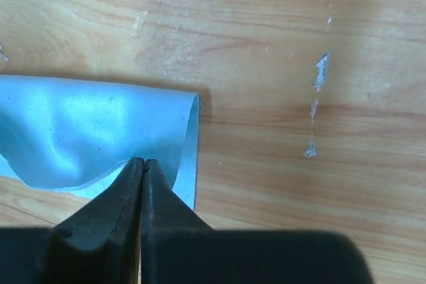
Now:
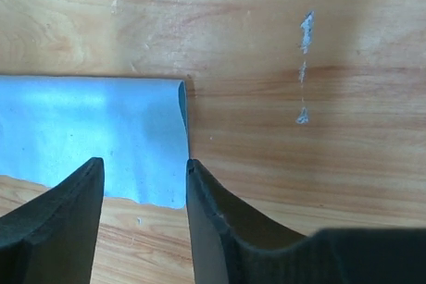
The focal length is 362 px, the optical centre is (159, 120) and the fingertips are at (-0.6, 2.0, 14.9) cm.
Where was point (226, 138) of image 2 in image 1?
[234, 164]
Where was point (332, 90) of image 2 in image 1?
[341, 128]
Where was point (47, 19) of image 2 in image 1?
[65, 36]
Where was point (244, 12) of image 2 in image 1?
[262, 47]
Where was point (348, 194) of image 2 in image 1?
[349, 227]
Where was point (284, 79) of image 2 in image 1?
[296, 113]
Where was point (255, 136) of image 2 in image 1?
[262, 165]
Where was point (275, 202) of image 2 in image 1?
[276, 228]
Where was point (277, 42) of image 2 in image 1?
[292, 78]
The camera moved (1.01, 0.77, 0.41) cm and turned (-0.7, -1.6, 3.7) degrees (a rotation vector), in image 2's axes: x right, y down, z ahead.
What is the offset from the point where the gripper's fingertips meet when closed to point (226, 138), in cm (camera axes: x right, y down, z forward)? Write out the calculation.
Match in image 1: (234, 164)
Lens distortion: small
Corrected for the turn = (234, 164) rotated by (0.7, 1.6, -3.7) degrees = (247, 155)
Parallax in x = 247 - 226 = 21 px
Pixels from centre = 247 - 159 = 88 px
Depth = (focal length * move right - pixels from centre * move ahead) / parallax = (362 * 1.01 - 88 * 0.41) / 21 = (365.62 - 36.08) / 21 = 329.54 / 21 = 15.7 cm
Right of the camera = (x - centre x) * depth / focal length = (226 - 159) * 15.7 / 362 = 2.9 cm
Down from the camera = (y - centre y) * depth / focal length = (138 - 120) * 15.7 / 362 = 0.8 cm
Offset = (right, down, depth) - fingertips = (2.9, 0.8, 15.7) - (-0.6, 2.0, 14.9) = (3.5, -1.2, 0.8) cm
Is that point where the fingertips would close? maybe
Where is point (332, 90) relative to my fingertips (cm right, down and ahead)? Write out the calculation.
Match in image 1: (341, 128)
Lens distortion: small
Corrected for the turn = (341, 128) rotated by (0.7, 1.6, -3.7) degrees = (354, 111)
Parallax in x = 354 - 332 = 22 px
Pixels from centre = 354 - 159 = 195 px
Depth = (focal length * move right - pixels from centre * move ahead) / parallax = (362 * 1.01 - 195 * 0.41) / 22 = (365.62 - 79.95) / 22 = 285.67 / 22 = 13.0 cm
Right of the camera = (x - centre x) * depth / focal length = (332 - 159) * 13.0 / 362 = 6.2 cm
Down from the camera = (y - centre y) * depth / focal length = (90 - 120) * 13.0 / 362 = -1.1 cm
Offset = (right, down, depth) - fingertips = (6.2, -1.1, 13.0) - (-0.6, 2.0, 14.9) = (6.8, -3.1, -1.9) cm
Is that point where the fingertips would close? no
